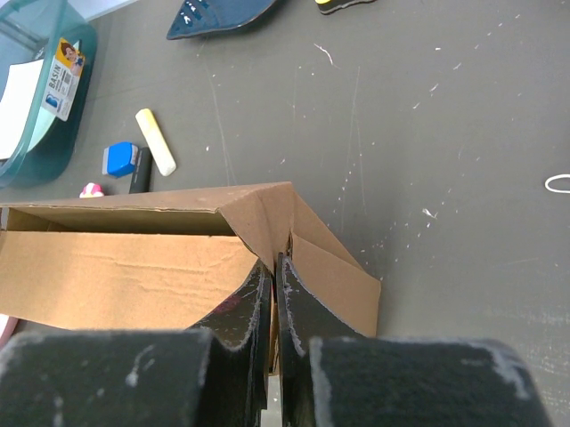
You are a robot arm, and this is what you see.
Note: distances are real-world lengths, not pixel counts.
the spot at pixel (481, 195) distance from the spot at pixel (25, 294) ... 0.35 m.
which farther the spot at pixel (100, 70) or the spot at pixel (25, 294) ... The spot at pixel (100, 70).
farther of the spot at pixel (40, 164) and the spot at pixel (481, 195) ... The spot at pixel (40, 164).
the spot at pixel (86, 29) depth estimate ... 0.61 m.
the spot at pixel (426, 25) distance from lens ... 0.35 m.
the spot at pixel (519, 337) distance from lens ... 0.25 m.
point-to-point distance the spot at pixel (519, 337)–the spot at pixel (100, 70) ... 0.69 m.
